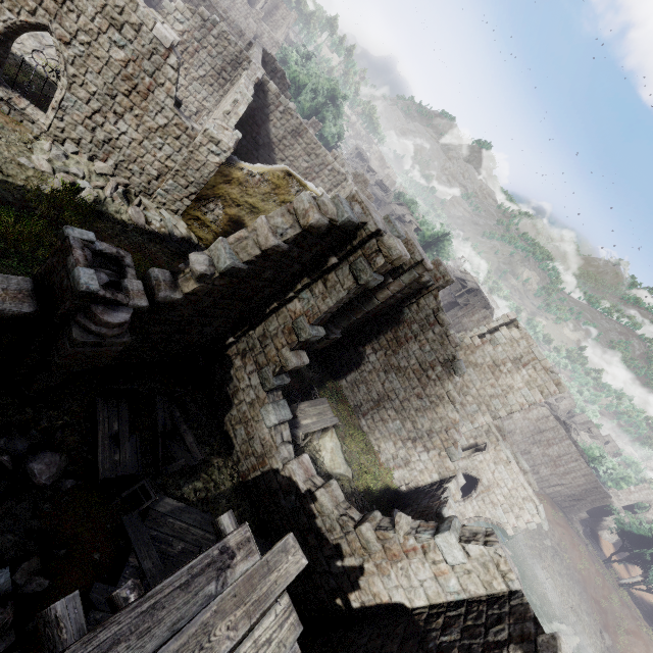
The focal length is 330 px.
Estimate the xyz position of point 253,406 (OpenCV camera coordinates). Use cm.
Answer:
(-233, 256, 1044)

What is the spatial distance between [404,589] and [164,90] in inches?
699

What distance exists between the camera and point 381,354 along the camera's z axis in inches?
711

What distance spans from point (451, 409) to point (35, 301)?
16.1 metres

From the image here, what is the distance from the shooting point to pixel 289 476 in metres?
9.64

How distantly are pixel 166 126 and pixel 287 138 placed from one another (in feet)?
37.2

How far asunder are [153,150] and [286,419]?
40.5 feet

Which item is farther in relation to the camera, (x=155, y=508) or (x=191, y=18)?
(x=191, y=18)

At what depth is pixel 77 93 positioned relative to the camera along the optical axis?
12.1 meters

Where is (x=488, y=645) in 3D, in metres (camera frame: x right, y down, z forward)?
(2.93, 5.78, 5.92)

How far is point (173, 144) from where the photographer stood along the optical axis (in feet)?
44.4

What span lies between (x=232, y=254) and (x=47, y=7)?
11.4 metres

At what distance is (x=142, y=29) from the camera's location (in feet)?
36.2

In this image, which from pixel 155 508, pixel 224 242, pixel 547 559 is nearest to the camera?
pixel 224 242

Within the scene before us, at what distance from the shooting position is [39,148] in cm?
1243

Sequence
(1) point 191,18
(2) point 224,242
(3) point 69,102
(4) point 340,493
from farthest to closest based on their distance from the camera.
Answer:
(1) point 191,18
(3) point 69,102
(4) point 340,493
(2) point 224,242

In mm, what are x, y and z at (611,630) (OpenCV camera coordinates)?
(30188, 32132, 34562)

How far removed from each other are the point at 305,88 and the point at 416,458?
199 ft

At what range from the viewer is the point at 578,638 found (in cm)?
2953

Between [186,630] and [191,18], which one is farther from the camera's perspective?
[191,18]

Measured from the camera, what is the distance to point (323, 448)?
14648mm

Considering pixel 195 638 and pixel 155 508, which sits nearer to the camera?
pixel 195 638

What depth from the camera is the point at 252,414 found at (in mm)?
10445
